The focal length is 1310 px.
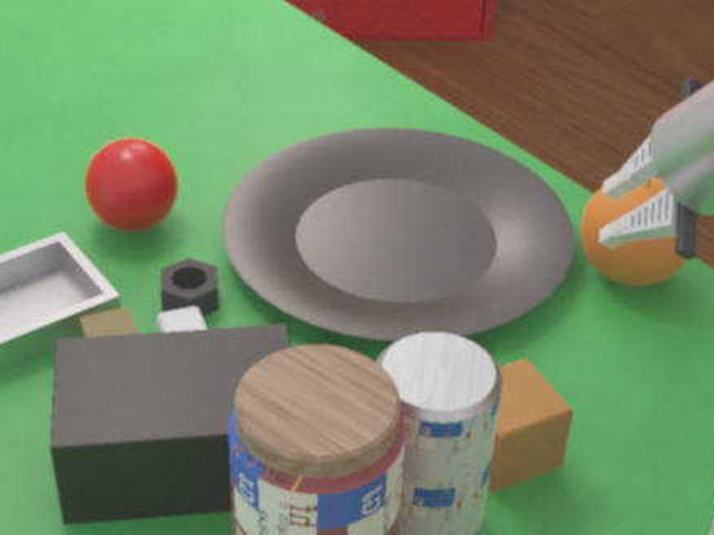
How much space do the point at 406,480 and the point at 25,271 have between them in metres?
0.352

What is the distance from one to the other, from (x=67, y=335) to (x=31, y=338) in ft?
0.085

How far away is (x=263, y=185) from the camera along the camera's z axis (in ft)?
3.194

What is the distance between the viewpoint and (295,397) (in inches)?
23.96

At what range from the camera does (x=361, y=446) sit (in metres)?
0.586

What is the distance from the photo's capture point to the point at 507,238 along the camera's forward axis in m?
0.944

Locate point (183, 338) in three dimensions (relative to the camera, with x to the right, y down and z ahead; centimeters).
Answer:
(-10.2, 4.2, 76.3)

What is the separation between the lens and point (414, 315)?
2.849 feet

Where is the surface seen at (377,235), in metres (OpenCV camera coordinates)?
(0.015, -0.023, 0.946)

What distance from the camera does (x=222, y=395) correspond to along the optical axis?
2.386 ft

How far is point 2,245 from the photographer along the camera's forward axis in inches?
36.58

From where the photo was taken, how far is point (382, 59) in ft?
7.985

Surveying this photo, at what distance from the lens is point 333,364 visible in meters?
0.627

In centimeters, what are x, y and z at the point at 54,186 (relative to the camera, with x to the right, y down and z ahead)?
(-22.9, -6.1, 98.7)

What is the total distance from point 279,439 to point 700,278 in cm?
44.3
